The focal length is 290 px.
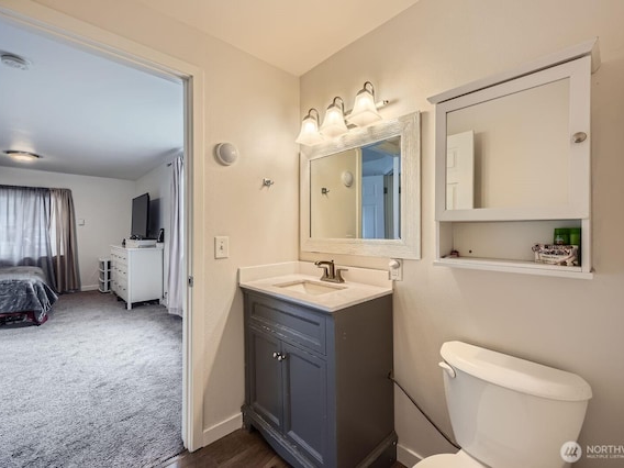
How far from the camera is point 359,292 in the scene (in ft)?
4.77

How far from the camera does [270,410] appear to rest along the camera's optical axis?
1579mm

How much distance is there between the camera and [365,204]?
1717mm

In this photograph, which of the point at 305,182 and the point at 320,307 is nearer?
the point at 320,307

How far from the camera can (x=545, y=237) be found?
109 cm

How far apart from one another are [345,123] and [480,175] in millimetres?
832

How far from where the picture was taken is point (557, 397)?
882mm

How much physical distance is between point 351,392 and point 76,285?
21.1 feet

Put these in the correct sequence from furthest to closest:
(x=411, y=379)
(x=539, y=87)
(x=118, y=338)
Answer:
(x=118, y=338), (x=411, y=379), (x=539, y=87)

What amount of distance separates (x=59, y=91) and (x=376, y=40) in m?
2.50

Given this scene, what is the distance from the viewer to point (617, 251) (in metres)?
0.96

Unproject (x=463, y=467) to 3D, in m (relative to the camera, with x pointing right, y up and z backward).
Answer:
(0.52, -0.81, -1.01)

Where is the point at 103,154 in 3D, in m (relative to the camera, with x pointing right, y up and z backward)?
(-3.02, 1.16, -4.17)

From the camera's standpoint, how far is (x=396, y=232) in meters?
1.54

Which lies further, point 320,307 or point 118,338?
point 118,338

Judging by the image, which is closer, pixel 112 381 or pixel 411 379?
pixel 411 379

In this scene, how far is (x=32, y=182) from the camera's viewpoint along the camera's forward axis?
208 inches

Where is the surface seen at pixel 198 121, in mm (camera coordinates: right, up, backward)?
(-626, 619, -1584)

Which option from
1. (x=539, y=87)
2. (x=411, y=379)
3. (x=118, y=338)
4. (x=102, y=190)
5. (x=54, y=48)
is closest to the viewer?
(x=539, y=87)

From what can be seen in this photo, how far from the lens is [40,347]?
9.66 feet

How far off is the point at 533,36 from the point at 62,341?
14.9ft

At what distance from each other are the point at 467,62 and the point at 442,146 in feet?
1.35

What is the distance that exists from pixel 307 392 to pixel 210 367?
2.05ft
